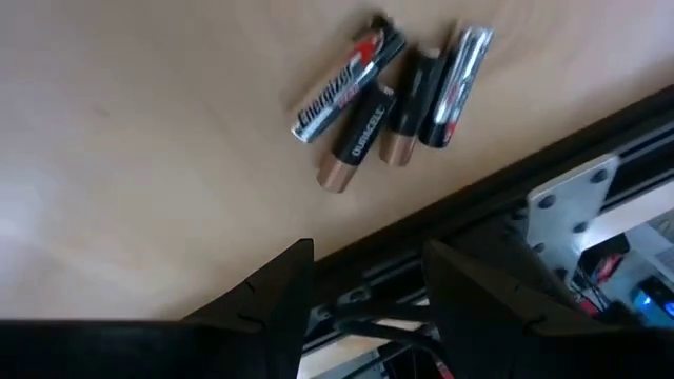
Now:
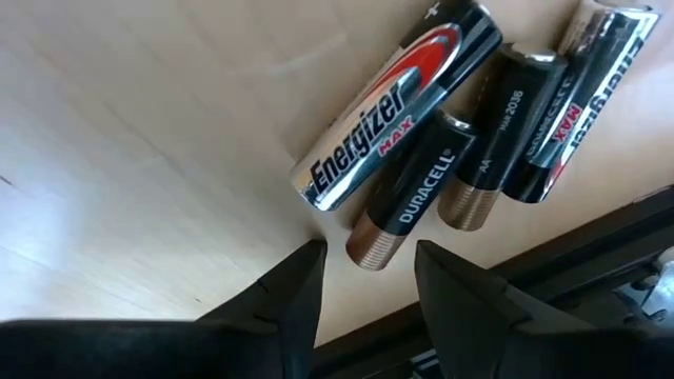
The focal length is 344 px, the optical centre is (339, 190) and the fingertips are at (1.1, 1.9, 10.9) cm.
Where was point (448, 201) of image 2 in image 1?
[384, 145]
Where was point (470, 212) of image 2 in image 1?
[398, 152]
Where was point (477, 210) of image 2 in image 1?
[403, 151]
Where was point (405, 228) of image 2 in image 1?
[357, 160]
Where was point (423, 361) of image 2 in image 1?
[372, 277]
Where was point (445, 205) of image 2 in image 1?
[383, 149]
